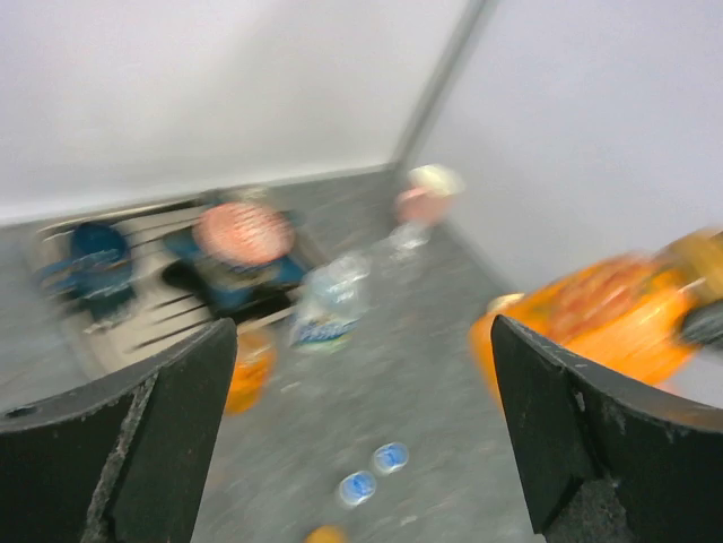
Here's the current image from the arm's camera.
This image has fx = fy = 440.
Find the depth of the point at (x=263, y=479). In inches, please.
18.2 inches

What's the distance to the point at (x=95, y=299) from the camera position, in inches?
20.5 inches

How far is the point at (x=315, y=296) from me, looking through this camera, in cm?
46.8 centimetres

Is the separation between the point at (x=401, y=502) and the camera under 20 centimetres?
No

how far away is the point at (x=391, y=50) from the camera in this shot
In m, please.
0.783 metres

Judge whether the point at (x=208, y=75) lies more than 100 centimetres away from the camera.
No

